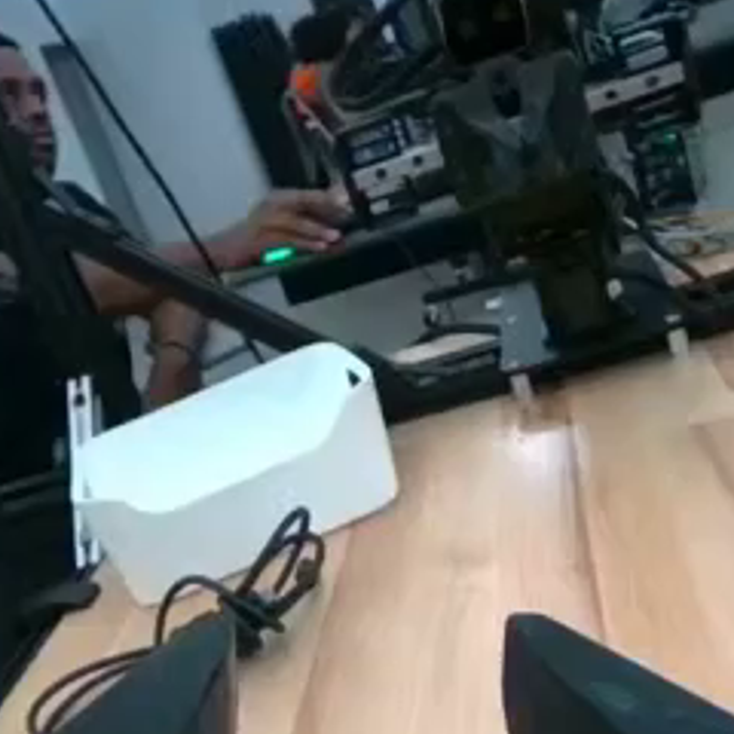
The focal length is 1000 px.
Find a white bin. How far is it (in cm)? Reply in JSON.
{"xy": [273, 426], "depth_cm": 68.6}
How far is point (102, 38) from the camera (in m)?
5.083
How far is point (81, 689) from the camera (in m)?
0.550
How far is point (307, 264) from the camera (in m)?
1.190
